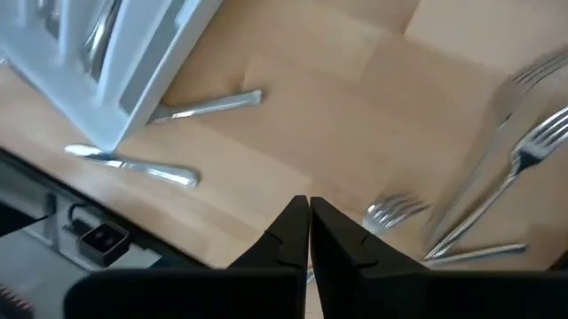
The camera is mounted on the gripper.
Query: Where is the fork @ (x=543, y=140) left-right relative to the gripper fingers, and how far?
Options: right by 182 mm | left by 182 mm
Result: right by 182 mm
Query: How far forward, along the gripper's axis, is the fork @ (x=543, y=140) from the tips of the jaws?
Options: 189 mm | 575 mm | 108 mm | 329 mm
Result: 108 mm
